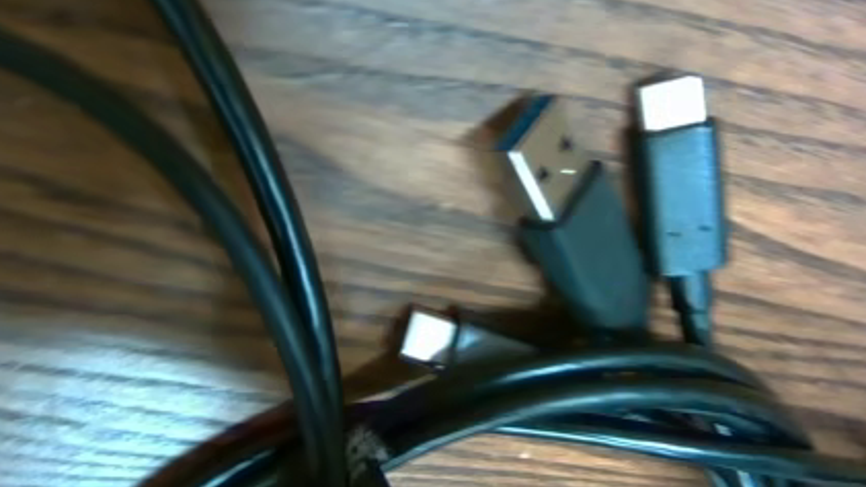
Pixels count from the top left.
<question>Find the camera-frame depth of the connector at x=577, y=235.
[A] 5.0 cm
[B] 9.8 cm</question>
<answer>B</answer>
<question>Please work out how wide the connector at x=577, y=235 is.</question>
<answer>1.6 cm</answer>
